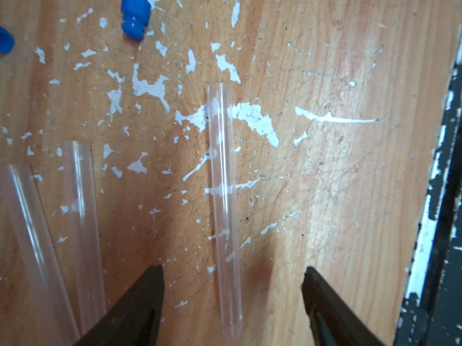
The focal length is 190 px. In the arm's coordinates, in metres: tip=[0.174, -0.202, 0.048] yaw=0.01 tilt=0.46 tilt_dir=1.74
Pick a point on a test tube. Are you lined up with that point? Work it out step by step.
Test tube: at (219, 90)
Where the gripper would land: (239, 247)
Error right in the picture ≈ -0.012 m
Error up in the picture ≈ 0.096 m
Picture right, in the arm's axes = (cos(yaw), sin(yaw)) = (cos(0.01), sin(0.01)) = (1.000, 0.010)
Picture up, in the arm's axes = (-sin(yaw), cos(yaw)) = (-0.010, 1.000)
Move = error right × picture right + error up × picture up = -0.012 × (1.000, 0.010) + 0.096 × (-0.010, 1.000) = (-0.013, 0.096) m
New position = tip + move = (0.174, -0.202) + (-0.013, 0.096) = (0.161, -0.106) m
Length of the move = √((-0.013)² + 0.096²) = 0.097 m
Lined up (within 0.02 m)? 0.097 ≥ 0.02, so no
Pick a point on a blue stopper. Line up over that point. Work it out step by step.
Blue stopper: at (142, 12)
Where the gripper would land: (239, 247)
Error right in the picture ≈ -0.059 m
Error up in the picture ≈ 0.141 m
Picture right, in the arm's axes = (cos(yaw), sin(yaw)) = (cos(0.01), sin(0.01)) = (1.000, 0.010)
Picture up, in the arm's axes = (-sin(yaw), cos(yaw)) = (-0.010, 1.000)
Move = error right × picture right + error up × picture up = -0.059 × (1.000, 0.010) + 0.141 × (-0.010, 1.000) = (-0.060, 0.140) m
New position = tip + move = (0.174, -0.202) + (-0.060, 0.140) = (0.114, -0.062) m
Length of the move = √((-0.060)² + 0.140²) = 0.152 m
Lined up before the move (within 0.02 m)? 0.152 ≥ 0.02, so no
